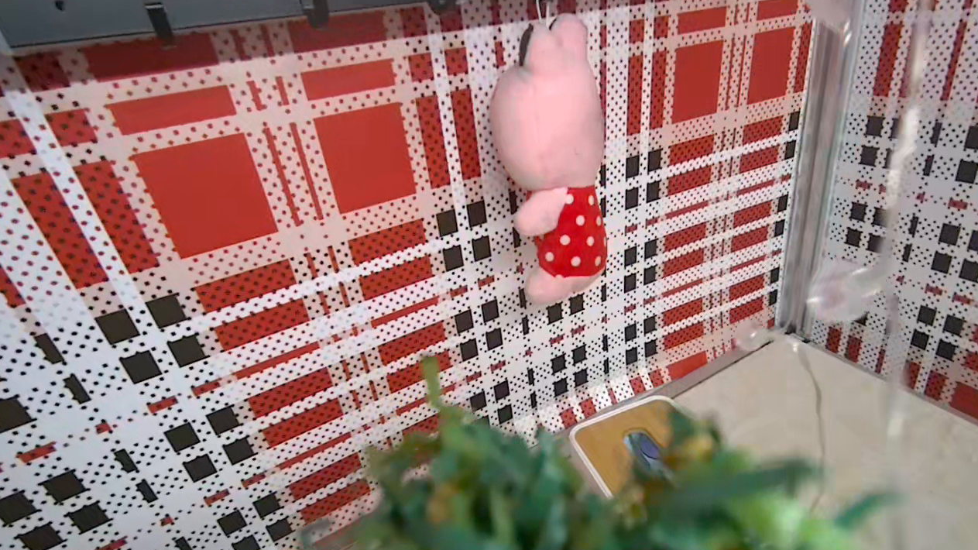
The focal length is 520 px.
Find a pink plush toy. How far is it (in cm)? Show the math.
Position in the image: (547, 101)
Edges: (506, 169), (602, 150)
Size in pixels = √((602 − 506)² + (169 − 150)²) = 98 px
True size ≈ 7.8 cm
Distance = focal length × true size / size in pixels = 520 × 7.8 / 98 = 41.4 cm
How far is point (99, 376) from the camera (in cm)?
37.9
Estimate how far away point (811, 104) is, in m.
0.667
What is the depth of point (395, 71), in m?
0.404
